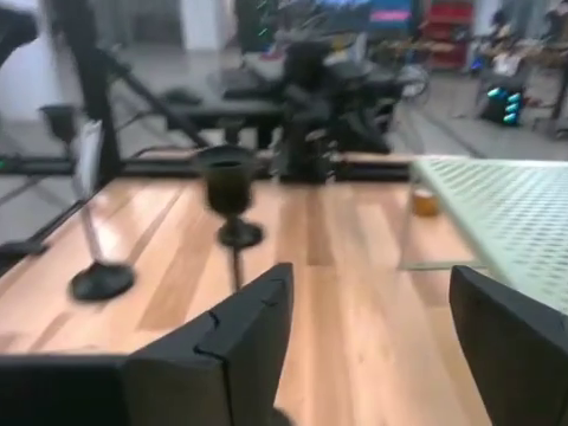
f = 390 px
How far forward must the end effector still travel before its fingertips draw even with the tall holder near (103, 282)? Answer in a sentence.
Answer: The tall holder near (103, 282) lies ahead of the gripper tips, along the gripper axis, by 27.6cm.
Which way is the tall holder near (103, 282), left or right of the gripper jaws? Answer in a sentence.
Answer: To line up with the tall holder near (103, 282), the gripper must shift left.
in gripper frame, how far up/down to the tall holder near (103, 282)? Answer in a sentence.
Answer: In the tool frame, the vertical correction needed to align with the tall holder near (103, 282) is 16.4cm down.
